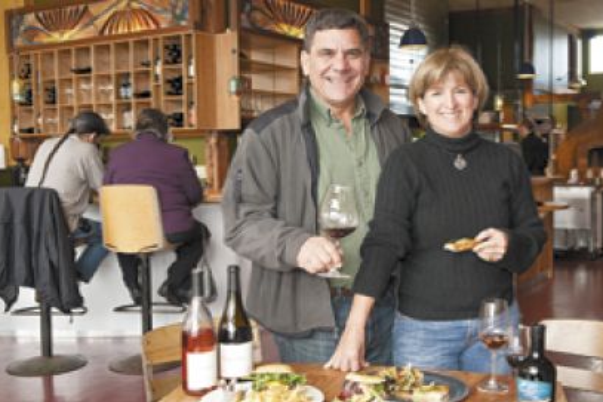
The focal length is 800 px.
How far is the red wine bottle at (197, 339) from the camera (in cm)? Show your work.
Opposite edges: (200, 268), (199, 395)
Actual size ≈ 29.0 cm
Size in the image = √((200 − 199)² + (395 − 268)²) = 127 px
Depth = focal length × actual size / size in the image = 800 × 29.0 / 127 = 182.7 cm
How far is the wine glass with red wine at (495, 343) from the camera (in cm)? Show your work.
Opposite edges: (495, 298), (494, 392)
Actual size ≈ 21.8 cm
Size in the image = √((495 − 494)² + (392 − 298)²) = 94 px
Depth = focal length × actual size / size in the image = 800 × 21.8 / 94 = 185.5 cm
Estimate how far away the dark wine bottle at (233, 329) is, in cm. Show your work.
Opposite edges: (236, 264), (235, 379)
Actual size ≈ 27.7 cm
Size in the image = √((236 − 235)² + (379 − 264)²) = 115 px
Depth = focal length × actual size / size in the image = 800 × 27.7 / 115 = 192.7 cm
